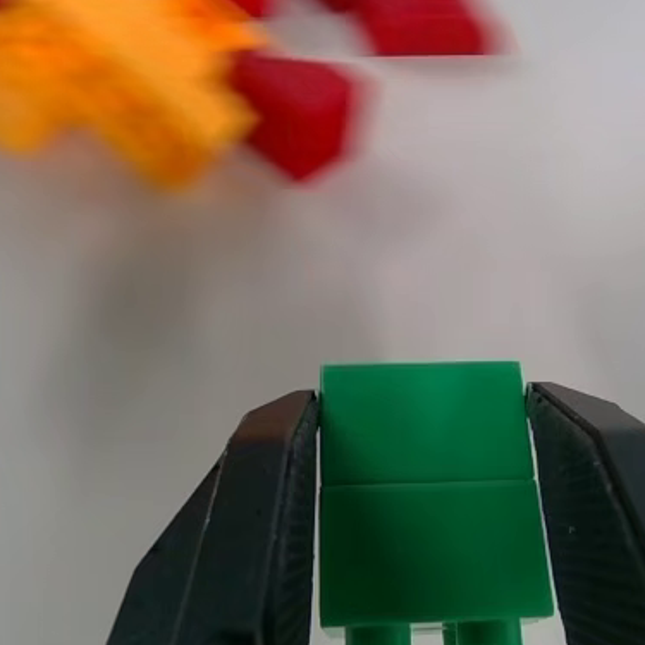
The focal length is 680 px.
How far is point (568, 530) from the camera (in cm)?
8.2
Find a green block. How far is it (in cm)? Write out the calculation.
Location: (432, 494)
Edges: (429, 363), (437, 623)
Span in pixels = √((437 − 429)² + (623 − 363)²) = 260 px
Actual span ≈ 3.7 cm
Distance from the camera = focal length × actual span ÷ span in pixels = 680 × 3.7 ÷ 260 = 9.7 cm
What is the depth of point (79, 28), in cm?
18.5
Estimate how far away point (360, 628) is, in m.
0.089
